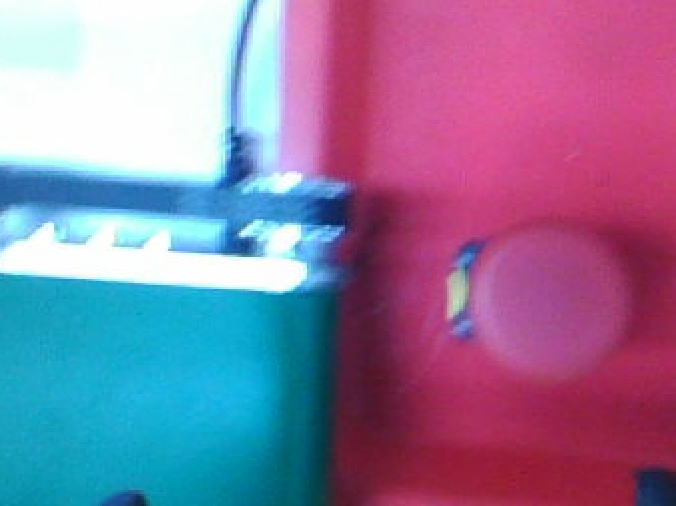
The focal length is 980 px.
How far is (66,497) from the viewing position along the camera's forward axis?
0.231 meters

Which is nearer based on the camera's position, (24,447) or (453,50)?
(24,447)

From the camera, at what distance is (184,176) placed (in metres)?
0.300

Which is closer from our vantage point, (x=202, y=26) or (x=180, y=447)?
(x=180, y=447)

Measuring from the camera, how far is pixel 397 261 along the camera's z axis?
29.4 centimetres

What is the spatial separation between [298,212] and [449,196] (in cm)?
7.9

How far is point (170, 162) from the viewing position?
30.1cm

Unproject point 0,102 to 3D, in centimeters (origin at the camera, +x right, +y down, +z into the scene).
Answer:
(-10.1, -4.5, 30.4)

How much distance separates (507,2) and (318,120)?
0.070 meters

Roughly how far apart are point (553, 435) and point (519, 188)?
0.246 ft

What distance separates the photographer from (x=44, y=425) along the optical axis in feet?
0.758

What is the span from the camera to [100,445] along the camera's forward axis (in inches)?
9.07

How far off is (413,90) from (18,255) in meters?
0.125

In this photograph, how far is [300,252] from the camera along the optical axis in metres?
0.228

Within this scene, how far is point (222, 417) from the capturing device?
0.749ft

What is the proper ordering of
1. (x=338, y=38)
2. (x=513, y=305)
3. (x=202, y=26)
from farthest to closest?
(x=202, y=26)
(x=338, y=38)
(x=513, y=305)

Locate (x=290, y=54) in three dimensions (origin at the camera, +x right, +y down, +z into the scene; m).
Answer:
(-0.013, -0.054, 0.272)

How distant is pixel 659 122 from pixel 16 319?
0.187 metres

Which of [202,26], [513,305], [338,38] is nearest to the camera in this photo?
[513,305]

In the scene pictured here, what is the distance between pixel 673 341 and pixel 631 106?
0.071 m

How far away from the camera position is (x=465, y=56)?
29.3cm

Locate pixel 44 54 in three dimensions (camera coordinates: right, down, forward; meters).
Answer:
(-0.087, -0.059, 0.303)
